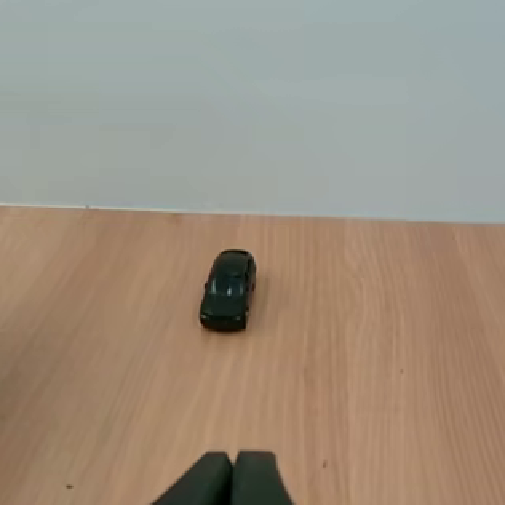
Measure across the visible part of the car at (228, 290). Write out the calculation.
Physical span ≈ 2.9 cm
Opposite edges: (204, 285), (251, 295)
Apparent span = √((251 − 204)² + (295 − 285)²) = 48 px
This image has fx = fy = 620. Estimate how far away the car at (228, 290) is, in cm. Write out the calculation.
Distance from the camera = focal length × physical span / apparent span = 620 × 2.9 / 48 = 37.5 cm
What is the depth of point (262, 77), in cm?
42.6
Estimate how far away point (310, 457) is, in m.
0.287
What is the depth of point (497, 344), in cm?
36.1
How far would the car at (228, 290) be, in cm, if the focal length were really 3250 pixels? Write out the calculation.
Distance from the camera = focal length × physical span / apparent span = 3250 × 2.9 / 48 = 196.4 cm
